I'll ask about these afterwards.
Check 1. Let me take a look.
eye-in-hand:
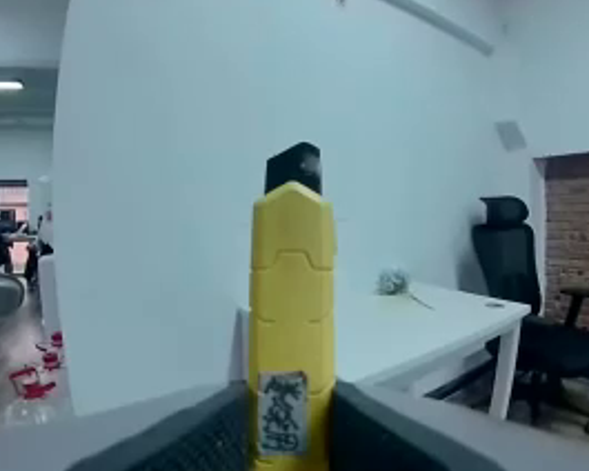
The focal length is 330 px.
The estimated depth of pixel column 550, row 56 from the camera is 1.75 metres.
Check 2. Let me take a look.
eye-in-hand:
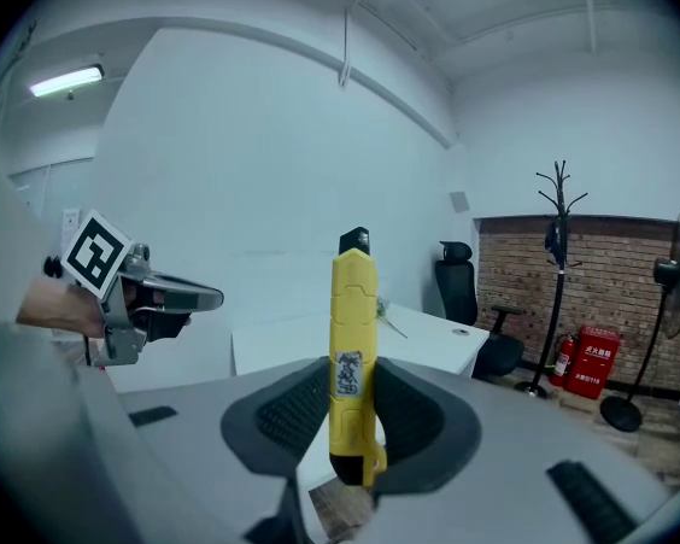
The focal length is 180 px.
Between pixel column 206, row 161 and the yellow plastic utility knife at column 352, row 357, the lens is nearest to the yellow plastic utility knife at column 352, row 357.
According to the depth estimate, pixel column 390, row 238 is 1.10 metres from the camera.
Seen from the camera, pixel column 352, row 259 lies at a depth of 0.11 metres.
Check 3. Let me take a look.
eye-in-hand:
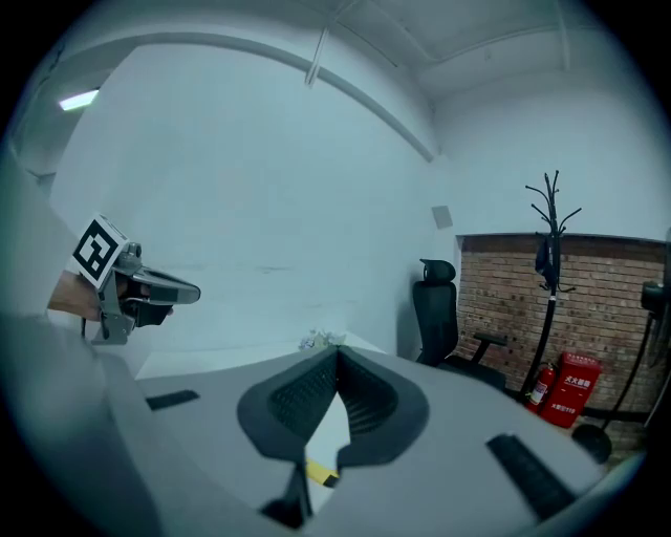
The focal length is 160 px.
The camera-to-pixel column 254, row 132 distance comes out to 0.47 metres.
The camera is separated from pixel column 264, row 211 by 0.53 metres.
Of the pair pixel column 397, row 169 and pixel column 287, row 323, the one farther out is pixel column 397, row 169.
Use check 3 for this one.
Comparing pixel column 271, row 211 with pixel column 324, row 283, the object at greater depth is pixel column 324, row 283.
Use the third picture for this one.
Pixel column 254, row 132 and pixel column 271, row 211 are 0.34 metres apart.
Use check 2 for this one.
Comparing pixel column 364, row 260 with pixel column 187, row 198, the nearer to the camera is pixel column 364, row 260.
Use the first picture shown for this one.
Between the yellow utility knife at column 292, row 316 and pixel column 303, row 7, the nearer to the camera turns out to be the yellow utility knife at column 292, row 316.
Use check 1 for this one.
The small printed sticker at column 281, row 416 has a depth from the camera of 0.10 metres.
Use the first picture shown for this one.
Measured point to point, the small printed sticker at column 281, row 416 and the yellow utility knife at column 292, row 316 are 0.03 metres apart.
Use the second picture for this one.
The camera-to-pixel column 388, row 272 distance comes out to 1.11 metres.
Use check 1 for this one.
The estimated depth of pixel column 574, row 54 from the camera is 1.61 metres.
